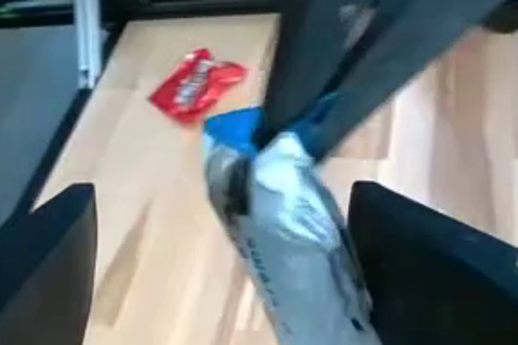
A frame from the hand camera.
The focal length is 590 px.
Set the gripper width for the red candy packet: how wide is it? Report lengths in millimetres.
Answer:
Approximately 73mm.
